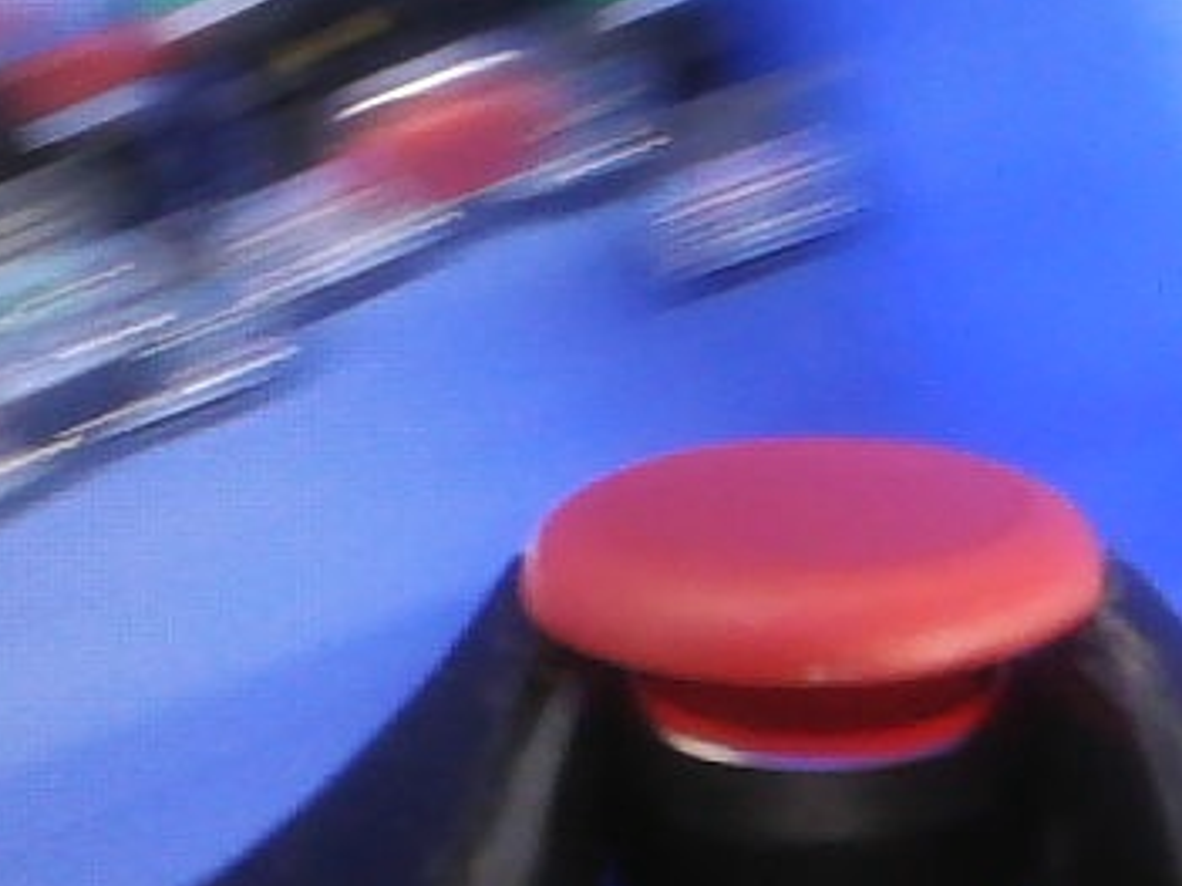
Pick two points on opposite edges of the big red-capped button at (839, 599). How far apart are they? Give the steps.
Physical size ≈ 3.8 cm
Edges: (523, 599), (1099, 599)
Size in pixels = 1099 - 523 = 576 px
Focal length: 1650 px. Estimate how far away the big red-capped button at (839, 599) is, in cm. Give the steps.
Depth = focal length · physical size / size in pixels = 1650 · 3.8 / 576 = 10.9 cm
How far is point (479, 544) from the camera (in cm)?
35.7
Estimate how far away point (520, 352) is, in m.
0.369
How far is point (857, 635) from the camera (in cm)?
9.7
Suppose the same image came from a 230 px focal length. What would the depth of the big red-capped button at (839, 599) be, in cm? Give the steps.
Depth = focal length · physical size / size in pixels = 230 · 3.8 / 576 = 1.5 cm
